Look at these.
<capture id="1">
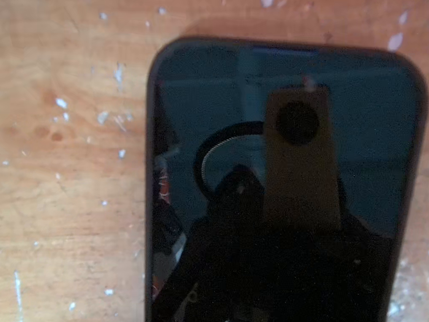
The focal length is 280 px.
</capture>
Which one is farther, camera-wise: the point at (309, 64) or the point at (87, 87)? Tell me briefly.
The point at (87, 87) is further.

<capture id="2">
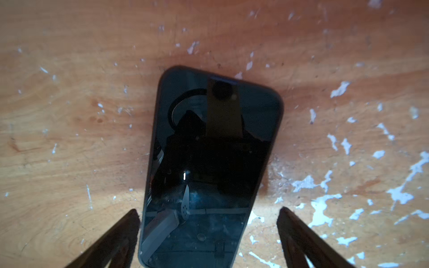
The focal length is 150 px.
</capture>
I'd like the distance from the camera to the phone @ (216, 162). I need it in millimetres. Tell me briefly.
The camera is 102 mm from the phone @ (216, 162).

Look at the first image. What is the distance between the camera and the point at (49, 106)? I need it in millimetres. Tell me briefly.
Roughly 102 mm.

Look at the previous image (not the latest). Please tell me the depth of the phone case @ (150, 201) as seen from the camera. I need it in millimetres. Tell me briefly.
Roughly 92 mm.

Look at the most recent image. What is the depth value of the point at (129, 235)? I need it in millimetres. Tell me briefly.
83 mm from the camera.

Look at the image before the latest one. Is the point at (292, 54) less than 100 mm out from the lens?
yes

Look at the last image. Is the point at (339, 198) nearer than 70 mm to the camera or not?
no

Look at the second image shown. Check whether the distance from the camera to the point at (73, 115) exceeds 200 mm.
no

